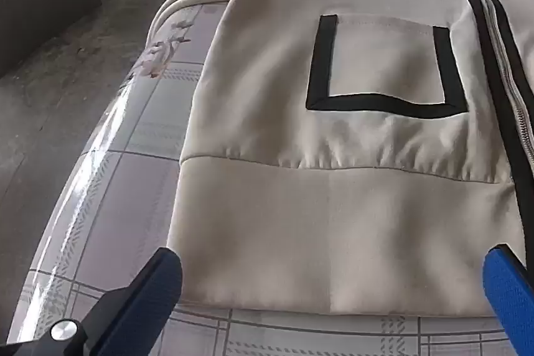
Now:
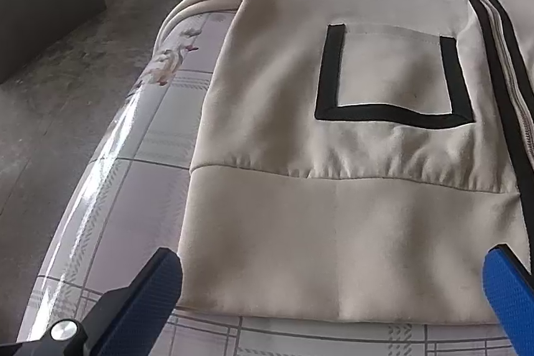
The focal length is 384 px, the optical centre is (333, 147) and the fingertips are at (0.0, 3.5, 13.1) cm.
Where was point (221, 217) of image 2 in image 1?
[212, 208]
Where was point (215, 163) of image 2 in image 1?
[206, 154]
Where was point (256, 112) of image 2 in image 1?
[247, 103]
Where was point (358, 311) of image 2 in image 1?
[351, 303]
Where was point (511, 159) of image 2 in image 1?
[506, 149]
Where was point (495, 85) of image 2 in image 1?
[489, 75]
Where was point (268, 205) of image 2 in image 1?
[260, 195]
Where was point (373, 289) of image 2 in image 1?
[366, 281]
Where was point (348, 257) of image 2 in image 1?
[341, 249]
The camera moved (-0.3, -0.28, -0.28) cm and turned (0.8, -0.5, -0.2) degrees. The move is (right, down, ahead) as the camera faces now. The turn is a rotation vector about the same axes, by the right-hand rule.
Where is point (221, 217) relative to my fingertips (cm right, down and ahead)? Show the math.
In image 1: (212, 208)
Lens distortion: small
With the camera's turn undone = (212, 208) rotated by (-0.8, 0.5, 0.2) degrees = (215, 213)
Disparity in x = 215 - 221 = -6 px, too small to triangulate
Depth ~ 21.7 cm
Right of the camera ~ -6.7 cm
Down from the camera ~ 4.1 cm
From the fingertips = (right, down, depth) - fingertips = (-6.7, 4.1, 21.7) - (0.0, 3.5, 13.1) = (-6.7, 0.6, 8.6) cm
Between the fingers? no
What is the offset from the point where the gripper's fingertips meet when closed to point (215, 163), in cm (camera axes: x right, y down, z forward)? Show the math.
In image 1: (206, 154)
Lens distortion: small
With the camera's turn undone = (206, 154) rotated by (-0.8, 0.5, 0.2) degrees = (210, 159)
Disparity in x = 210 - 215 = -5 px, too small to triangulate
Depth ~ 23.5 cm
Right of the camera ~ -7.5 cm
Down from the camera ~ 1.0 cm
From the fingertips = (right, down, depth) - fingertips = (-7.5, 1.0, 23.5) - (0.0, 3.5, 13.1) = (-7.5, -2.5, 10.4) cm
Between the fingers? no
